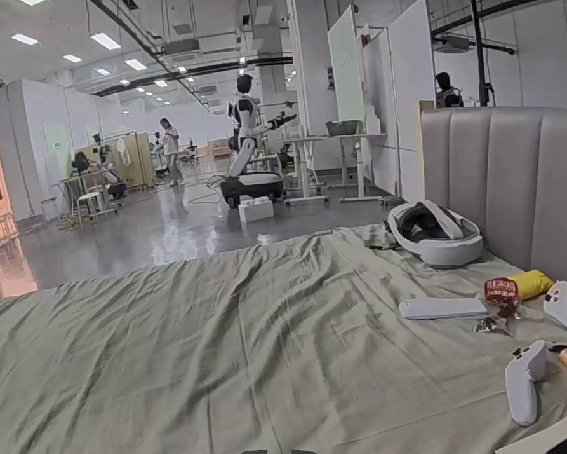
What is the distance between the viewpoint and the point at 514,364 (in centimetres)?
38.2

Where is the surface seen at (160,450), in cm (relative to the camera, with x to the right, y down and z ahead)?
(-14.2, 24.6, 33.7)

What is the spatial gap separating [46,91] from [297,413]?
321.46 inches

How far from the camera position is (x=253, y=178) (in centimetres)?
411.2

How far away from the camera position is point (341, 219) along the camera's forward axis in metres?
3.274

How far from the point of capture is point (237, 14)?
6.755m

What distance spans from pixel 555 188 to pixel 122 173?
276.94 inches

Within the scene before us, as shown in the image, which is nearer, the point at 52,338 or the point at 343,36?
the point at 52,338

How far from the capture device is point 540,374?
0.361m

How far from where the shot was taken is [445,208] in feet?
3.004

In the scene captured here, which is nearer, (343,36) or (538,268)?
(538,268)

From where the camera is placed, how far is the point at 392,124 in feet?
11.341

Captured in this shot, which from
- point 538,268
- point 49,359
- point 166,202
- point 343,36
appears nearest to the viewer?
point 49,359

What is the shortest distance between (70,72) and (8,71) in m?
1.331

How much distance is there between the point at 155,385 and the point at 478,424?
0.430m

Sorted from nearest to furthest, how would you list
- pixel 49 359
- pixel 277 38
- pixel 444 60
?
pixel 49 359
pixel 277 38
pixel 444 60

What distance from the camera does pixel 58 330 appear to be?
2.196 ft

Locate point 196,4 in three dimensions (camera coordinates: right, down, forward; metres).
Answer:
(-1.714, -4.696, 6.589)

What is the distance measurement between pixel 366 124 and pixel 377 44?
2.882ft

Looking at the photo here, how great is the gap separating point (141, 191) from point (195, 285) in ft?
21.060

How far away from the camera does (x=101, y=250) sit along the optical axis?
3559 mm

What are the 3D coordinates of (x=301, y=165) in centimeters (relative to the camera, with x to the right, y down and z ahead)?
(22.7, -76.9, 450.0)

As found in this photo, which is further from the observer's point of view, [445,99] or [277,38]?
[277,38]
